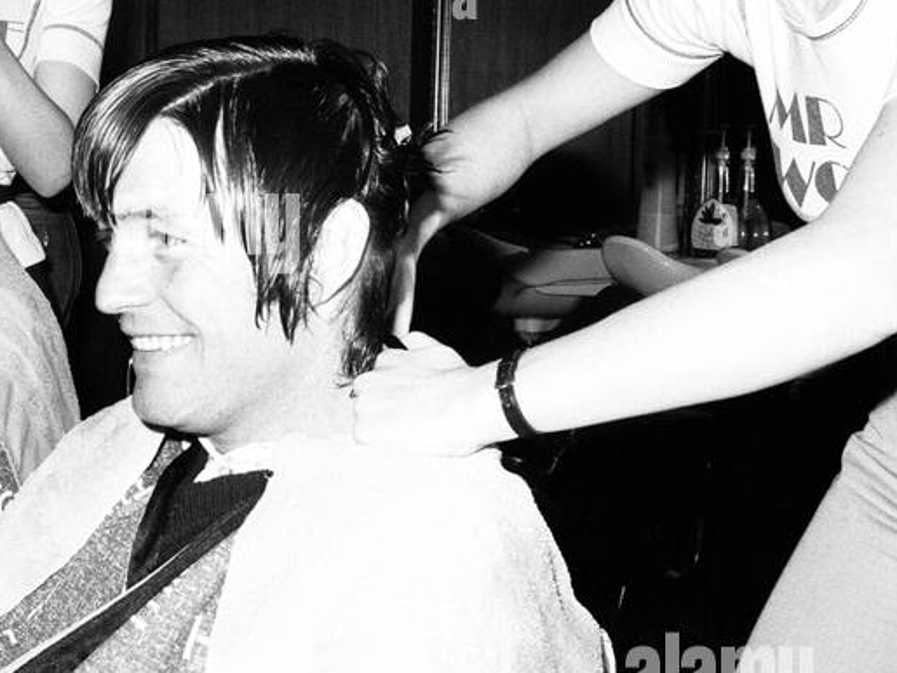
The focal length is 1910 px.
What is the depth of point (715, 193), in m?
4.812
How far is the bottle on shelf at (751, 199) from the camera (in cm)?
477.3
